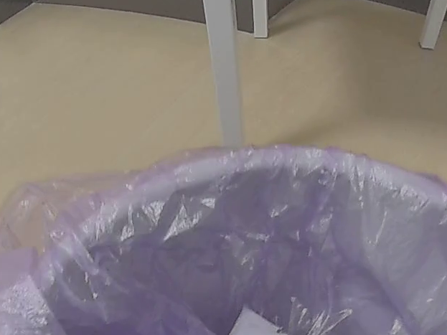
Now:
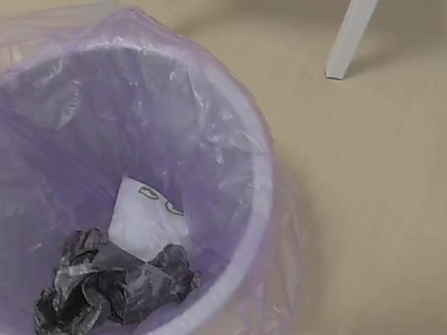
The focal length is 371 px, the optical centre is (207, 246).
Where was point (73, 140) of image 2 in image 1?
[221, 301]
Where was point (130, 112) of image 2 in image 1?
[314, 265]
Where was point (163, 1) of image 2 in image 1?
[279, 101]
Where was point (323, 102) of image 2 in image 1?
out of view
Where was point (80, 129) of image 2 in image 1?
[233, 285]
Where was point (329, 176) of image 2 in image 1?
out of view
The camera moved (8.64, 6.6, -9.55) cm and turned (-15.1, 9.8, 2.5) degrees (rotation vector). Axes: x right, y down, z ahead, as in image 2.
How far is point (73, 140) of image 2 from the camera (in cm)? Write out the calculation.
In image 1: (221, 301)
Lens distortion: too large to triangulate
Depth by eye ≈ 29.7 cm
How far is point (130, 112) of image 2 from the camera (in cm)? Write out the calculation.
In image 1: (314, 265)
Lens distortion: too large to triangulate
Depth by eye ≈ 29.1 cm
